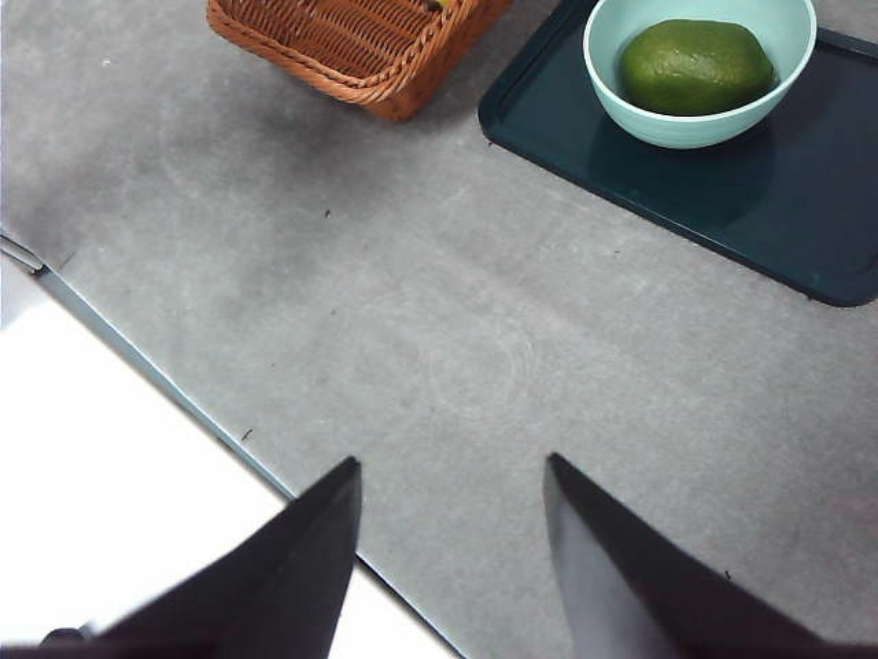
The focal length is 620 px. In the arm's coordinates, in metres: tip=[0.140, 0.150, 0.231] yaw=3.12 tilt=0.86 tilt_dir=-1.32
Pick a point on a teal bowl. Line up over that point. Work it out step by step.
Teal bowl: pixel (782, 24)
Spot straight below the gripper: (573, 568)
Gap right in the picture ≈ 0.140 m
Gap up in the picture ≈ 0.273 m
Picture right, in the arm's axes = (cos(yaw), sin(yaw)) = (cos(3.12), sin(3.12)) = (-1.000, 0.022)
Picture up, in the arm's axes = (-sin(yaw), cos(yaw)) = (-0.022, -1.000)
Move = gap right · picture right + gap up · picture up = 0.140 · (-1.000, 0.022) + 0.273 · (-0.022, -1.000) = (-0.146, -0.270) m
Goal = tip + move = (0.140, 0.150) + (-0.146, -0.270) = (-0.006, -0.120) m
Length of the move = √((-0.146)² + (-0.270)²) = 0.307 m
Lined up before the move (within 0.02 m)? 0.307 ≥ 0.02, so no
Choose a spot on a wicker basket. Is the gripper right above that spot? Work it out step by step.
Wicker basket: pixel (379, 55)
Spot straight below the gripper: (573, 568)
Gap right in the picture ≈ -0.114 m
Gap up in the picture ≈ 0.357 m
Picture right, in the arm's axes = (cos(yaw), sin(yaw)) = (cos(3.12), sin(3.12)) = (-1.000, 0.022)
Picture up, in the arm's axes = (-sin(yaw), cos(yaw)) = (-0.022, -1.000)
Move = gap right · picture right + gap up · picture up = -0.114 · (-1.000, 0.022) + 0.357 · (-0.022, -1.000) = (0.106, -0.360) m
Goal = tip + move = (0.140, 0.150) + (0.106, -0.360) = (0.246, -0.210) m
Length of the move = √(0.106² + (-0.360)²) = 0.375 m
Lined up (within 0.02 m)? 0.375 ≥ 0.02, so no
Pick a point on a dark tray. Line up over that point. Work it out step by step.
Dark tray: pixel (782, 198)
Spot straight below the gripper: (573, 568)
Gap right in the picture ≈ 0.132 m
Gap up in the picture ≈ 0.193 m
Picture right, in the arm's axes = (cos(yaw), sin(yaw)) = (cos(3.12), sin(3.12)) = (-1.000, 0.022)
Picture up, in the arm's axes = (-sin(yaw), cos(yaw)) = (-0.022, -1.000)
Move = gap right · picture right + gap up · picture up = 0.132 · (-1.000, 0.022) + 0.193 · (-0.022, -1.000) = (-0.136, -0.190) m
Goal = tip + move = (0.140, 0.150) + (-0.136, -0.190) = (0.004, -0.040) m
Length of the move = √((-0.136)² + (-0.190)²) = 0.234 m
Lined up before the move (within 0.02 m)? 0.234 ≥ 0.02, so no
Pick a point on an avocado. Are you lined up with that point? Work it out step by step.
Avocado: pixel (681, 67)
Spot straight below the gripper: (573, 568)
Gap right in the picture ≈ 0.085 m
Gap up in the picture ≈ 0.253 m
Picture right, in the arm's axes = (cos(yaw), sin(yaw)) = (cos(3.12), sin(3.12)) = (-1.000, 0.022)
Picture up, in the arm's axes = (-sin(yaw), cos(yaw)) = (-0.022, -1.000)
Move = gap right · picture right + gap up · picture up = 0.085 · (-1.000, 0.022) + 0.253 · (-0.022, -1.000) = (-0.091, -0.251) m
Goal = tip + move = (0.140, 0.150) + (-0.091, -0.251) = (0.049, -0.101) m
Length of the move = √((-0.091)² + (-0.251)²) = 0.267 m
Lined up (within 0.02 m)? 0.267 ≥ 0.02, so no
